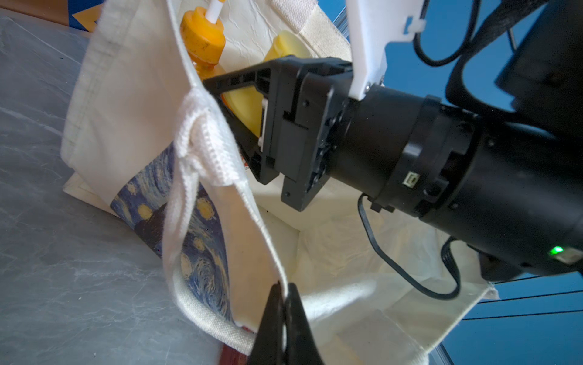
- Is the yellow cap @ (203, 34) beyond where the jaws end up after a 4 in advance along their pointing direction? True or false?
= True.
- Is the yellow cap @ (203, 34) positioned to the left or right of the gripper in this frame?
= left
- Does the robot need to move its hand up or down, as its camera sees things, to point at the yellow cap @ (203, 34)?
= up
